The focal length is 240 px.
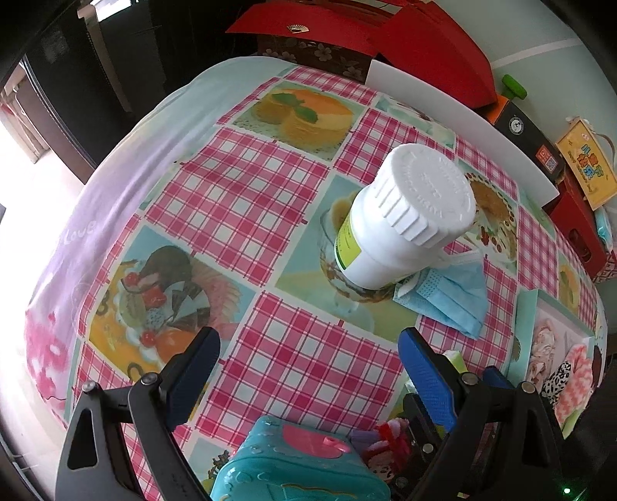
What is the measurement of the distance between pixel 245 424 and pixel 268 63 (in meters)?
0.439

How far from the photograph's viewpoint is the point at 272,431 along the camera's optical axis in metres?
0.111

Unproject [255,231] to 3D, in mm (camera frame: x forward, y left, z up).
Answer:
(180, 40, 26)

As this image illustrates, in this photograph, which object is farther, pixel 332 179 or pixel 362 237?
pixel 332 179

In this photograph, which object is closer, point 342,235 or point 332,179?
point 342,235

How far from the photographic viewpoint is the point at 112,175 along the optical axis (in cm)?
17.9

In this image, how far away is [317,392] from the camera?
0.152m

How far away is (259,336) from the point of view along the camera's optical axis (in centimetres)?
16.0

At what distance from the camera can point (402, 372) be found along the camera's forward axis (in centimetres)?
15.9

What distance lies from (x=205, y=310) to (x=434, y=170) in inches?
6.62

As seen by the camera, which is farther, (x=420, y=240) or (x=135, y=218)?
(x=135, y=218)

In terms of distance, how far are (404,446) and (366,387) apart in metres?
0.055

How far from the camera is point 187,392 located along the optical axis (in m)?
0.073

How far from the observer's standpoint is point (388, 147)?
22.3cm

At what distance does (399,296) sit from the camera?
0.167 metres

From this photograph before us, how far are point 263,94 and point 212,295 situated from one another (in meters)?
0.239

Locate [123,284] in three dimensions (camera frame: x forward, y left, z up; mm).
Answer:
(150, 149, -16)
